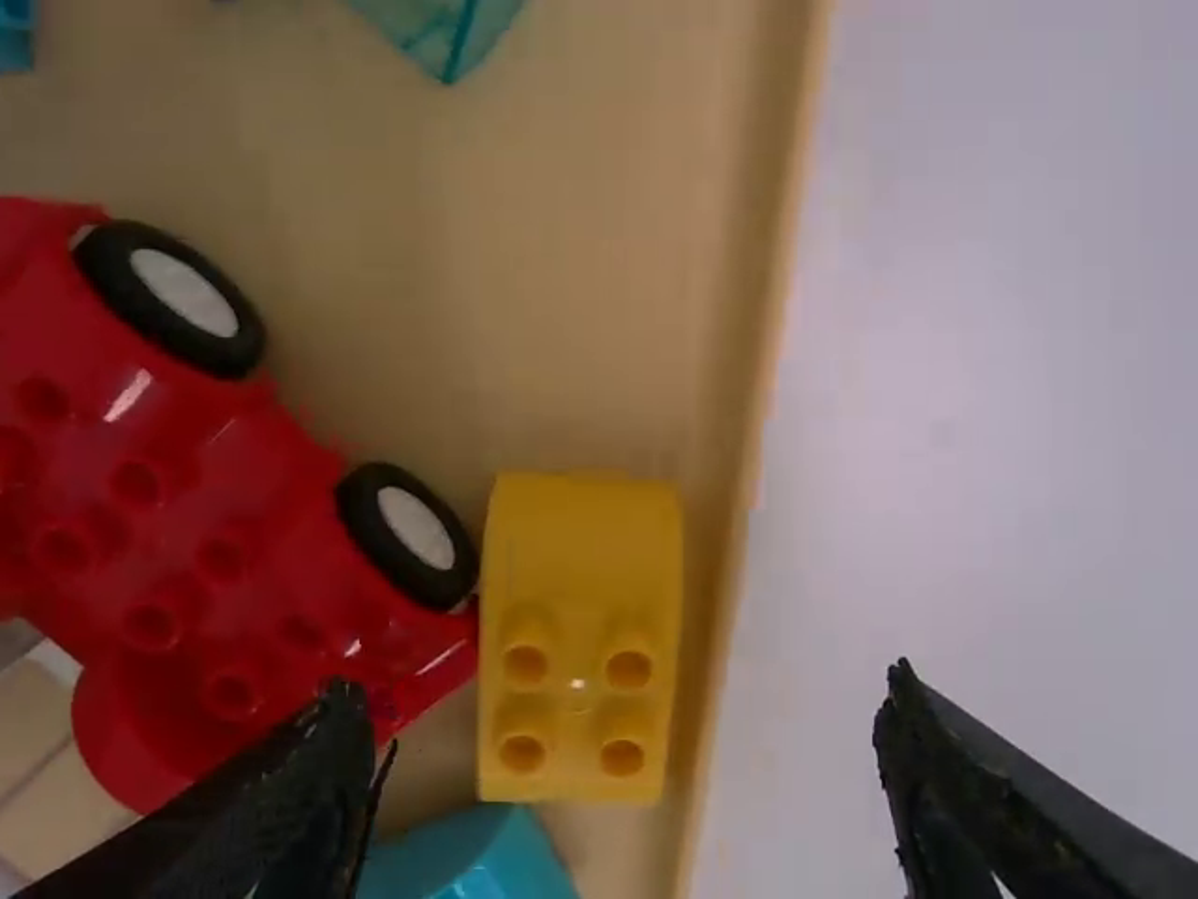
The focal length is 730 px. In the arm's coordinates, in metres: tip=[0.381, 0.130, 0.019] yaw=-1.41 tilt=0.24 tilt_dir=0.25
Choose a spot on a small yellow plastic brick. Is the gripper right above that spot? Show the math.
Small yellow plastic brick: at (581, 551)
Going straight down, the gripper lands at: (621, 647)
Error right in the picture ≈ -0.007 m
Error up in the picture ≈ 0.015 m
Picture right, in the arm's axes = (cos(yaw), sin(yaw)) = (cos(-1.41), sin(-1.41)) = (0.160, -0.987)
Picture up, in the arm's axes = (-sin(yaw), cos(yaw)) = (0.987, 0.160)
Move = error right * picture right + error up * picture up = -0.007 * (0.160, -0.987) + 0.015 * (0.987, 0.160) = (0.014, 0.009) m
Target = tip + move = (0.381, 0.130) + (0.014, 0.009) = (0.395, 0.139) m
Length of the move = sqrt(0.014^2 + 0.009^2) = 0.017 m
Lined up (within 0.02 m)? 0.017 < 0.02, so yes
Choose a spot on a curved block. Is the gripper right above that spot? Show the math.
Curved block: at (489, 851)
Going straight down, the gripper lands at: (621, 647)
Error right in the picture ≈ -0.024 m
Error up in the picture ≈ -0.044 m
Picture right, in the arm's axes = (cos(yaw), sin(yaw)) = (cos(-1.41), sin(-1.41)) = (0.160, -0.987)
Picture up, in the arm's axes = (-sin(yaw), cos(yaw)) = (0.987, 0.160)
Move = error right * picture right + error up * picture up = -0.024 * (0.160, -0.987) + (-0.044) * (0.987, 0.160) = (-0.047, 0.017) m
Target = tip + move = (0.381, 0.130) + (-0.047, 0.017) = (0.334, 0.147) m
Length of the move = sqrt((-0.047)^2 + 0.017^2) = 0.050 m
Lined up (within 0.02 m)? 0.050 >= 0.02, so no
